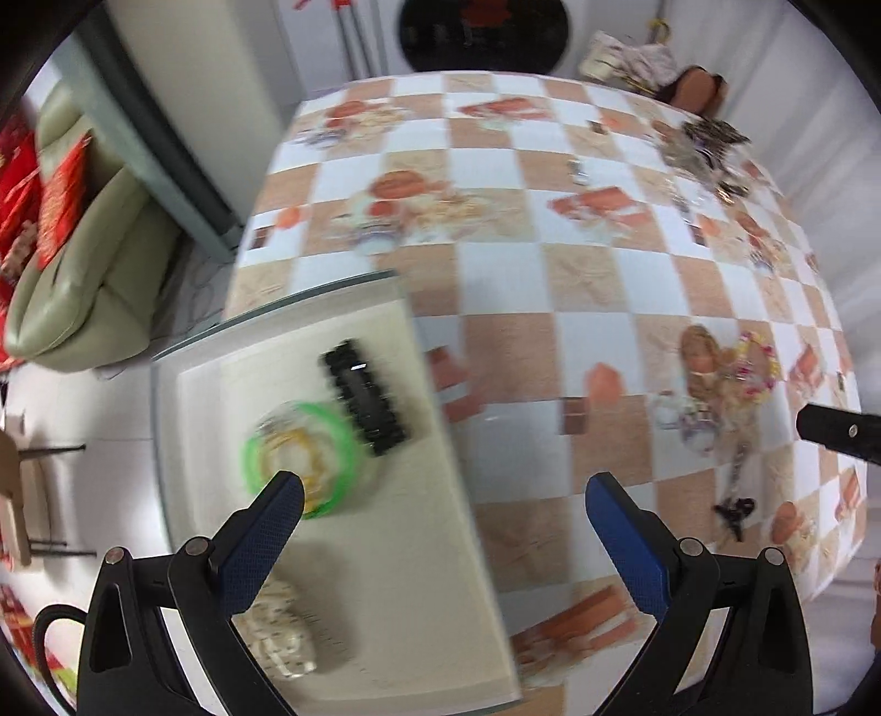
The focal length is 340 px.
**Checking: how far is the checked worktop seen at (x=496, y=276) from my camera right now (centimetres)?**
24.1 cm

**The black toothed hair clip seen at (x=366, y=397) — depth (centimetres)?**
20.8 cm

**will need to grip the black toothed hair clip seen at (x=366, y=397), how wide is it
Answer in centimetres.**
2.9 cm

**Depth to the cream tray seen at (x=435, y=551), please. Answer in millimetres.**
188 mm

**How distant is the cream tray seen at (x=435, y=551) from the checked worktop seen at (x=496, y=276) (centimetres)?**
19.3 cm

